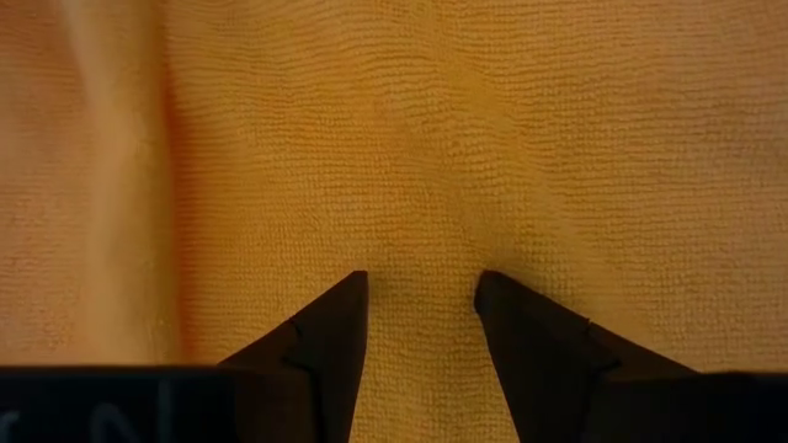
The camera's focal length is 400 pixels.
Distance from the fingertips to the orange towel @ <419, 185>: 30 millimetres.
